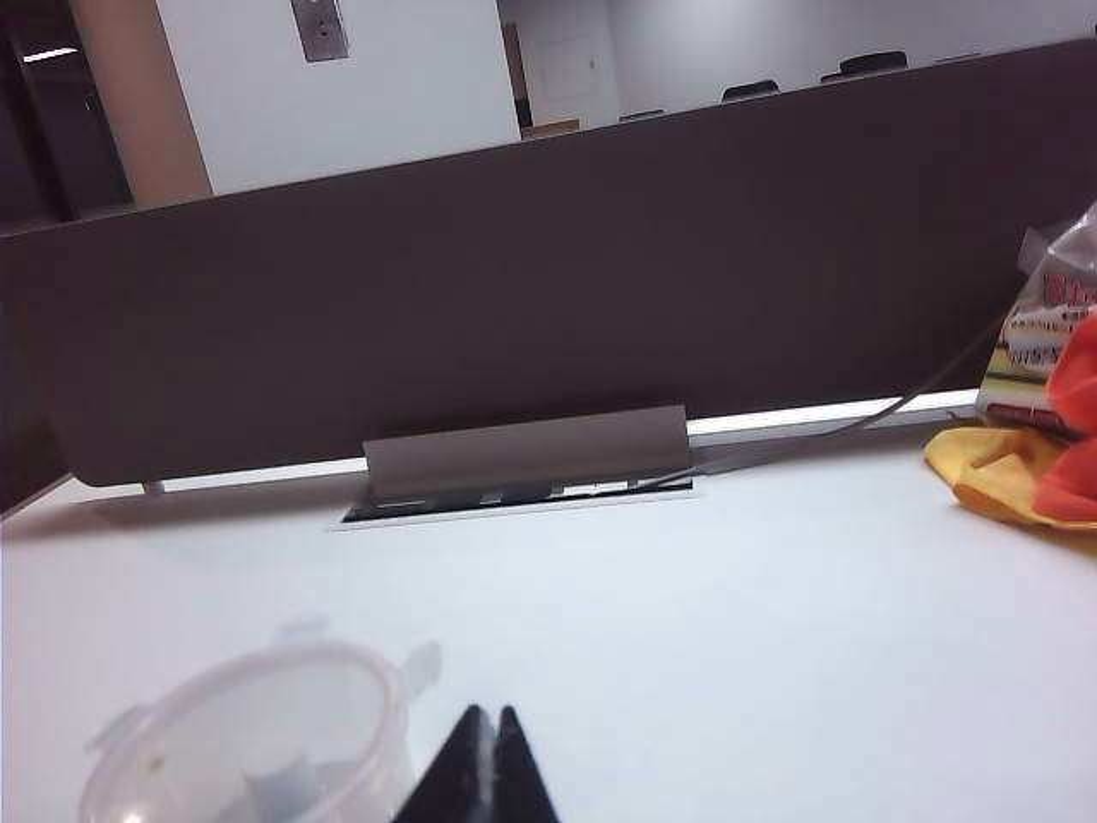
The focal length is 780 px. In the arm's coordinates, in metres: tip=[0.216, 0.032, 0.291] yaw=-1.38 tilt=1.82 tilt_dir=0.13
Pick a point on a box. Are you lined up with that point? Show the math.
Box: pixel (259, 739)
Where the gripper would land, going straight down: below the image
Error right in the image ≈ -0.214 m
Error up in the image ≈ 0.287 m
Image right, in the arm's axes = (cos(yaw), sin(yaw)) = (cos(-1.38), sin(-1.38)) = (0.190, -0.982)
Image up, in the arm's axes = (-sin(yaw), cos(yaw)) = (0.982, 0.190)
Move = error right × image right + error up × image up = -0.214 × (0.190, -0.982) + 0.287 × (0.982, 0.190) = (0.241, 0.265) m
New position = tip + move = (0.216, 0.032) + (0.241, 0.265) = (0.457, 0.297) m
Distance to move = √(0.241² + 0.265²) = 0.358 m
Lined up (within 0.02 m)? 0.358 ≥ 0.02, so no
